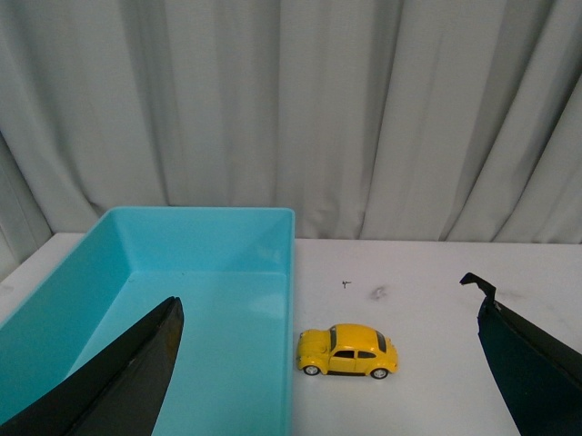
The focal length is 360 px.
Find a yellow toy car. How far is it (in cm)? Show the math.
Pixel: (348, 349)
Endpoints: (346, 374), (348, 324)
Size in pixels = sqrt((348 - 346)^2 + (374 - 324)^2) = 50 px
Real size: about 5.0 cm
Distance = focal length * real size / size in pixels = 360 * 5.0 / 50 = 36.0 cm
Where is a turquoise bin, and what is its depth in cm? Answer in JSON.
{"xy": [229, 397], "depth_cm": 35.5}
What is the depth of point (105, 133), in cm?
48.2
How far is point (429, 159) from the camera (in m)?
0.49
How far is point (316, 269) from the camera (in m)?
0.54
